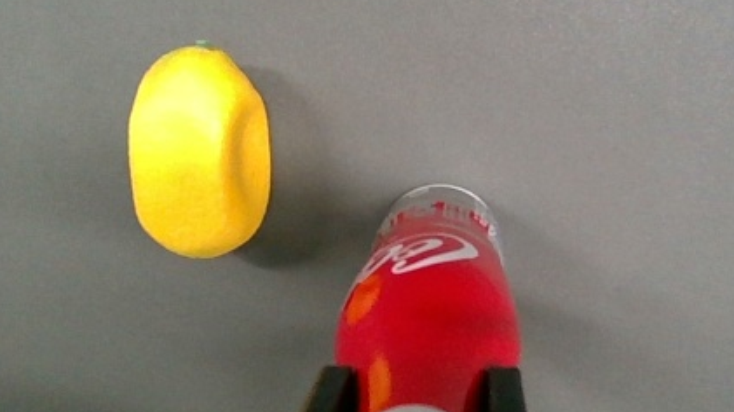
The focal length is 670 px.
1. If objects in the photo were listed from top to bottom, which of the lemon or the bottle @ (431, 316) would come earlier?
the lemon
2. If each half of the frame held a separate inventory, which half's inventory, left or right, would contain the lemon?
left
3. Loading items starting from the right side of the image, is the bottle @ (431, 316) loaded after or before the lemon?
before
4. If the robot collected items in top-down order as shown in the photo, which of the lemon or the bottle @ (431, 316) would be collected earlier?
the lemon
